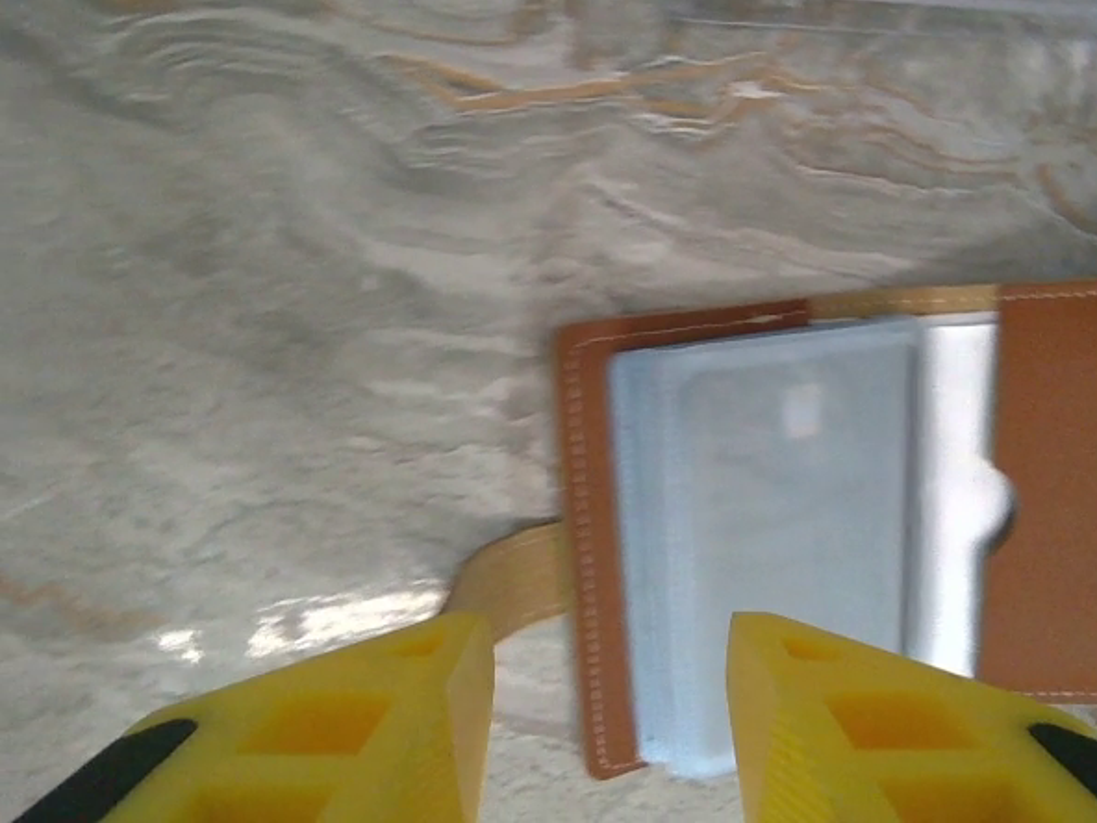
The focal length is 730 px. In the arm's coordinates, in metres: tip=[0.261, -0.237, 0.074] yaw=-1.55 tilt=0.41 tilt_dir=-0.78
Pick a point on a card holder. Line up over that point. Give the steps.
Card holder: at (1092, 490)
Spot straight below the gripper: (521, 503)
Error right in the image ≈ 0.129 m
Error up in the image ≈ -0.003 m
Image right, in the arm's axes = (cos(yaw), sin(yaw)) = (cos(-1.55), sin(-1.55)) = (0.021, -1.000)
Image up, in the arm's axes = (-sin(yaw), cos(yaw)) = (1.000, 0.021)
Move = error right × image right + error up × image up = 0.129 × (0.021, -1.000) + (-0.003) × (1.000, 0.021) = (0.000, -0.129) m
Goal = tip + move = (0.261, -0.237) + (0.000, -0.129) = (0.261, -0.366) m
Length of the move = √(0.000² + (-0.129)²) = 0.129 m
Lined up before the move (within 0.02 m)? 0.129 ≥ 0.02, so no
